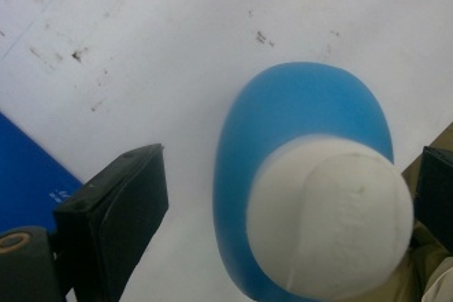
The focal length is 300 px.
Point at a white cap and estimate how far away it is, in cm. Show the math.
Position in the image: (329, 217)
Opposite edges: (250, 202), (409, 236)
Apparent size = √((409 − 250)² + (236 − 202)²) = 163 px
True size ≈ 2.8 cm
Distance from the camera = focal length × true size ÷ apparent size = 300 × 2.8 ÷ 163 = 5.2 cm
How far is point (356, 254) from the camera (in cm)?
4.9
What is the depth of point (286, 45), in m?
0.235
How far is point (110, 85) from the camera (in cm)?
23.3
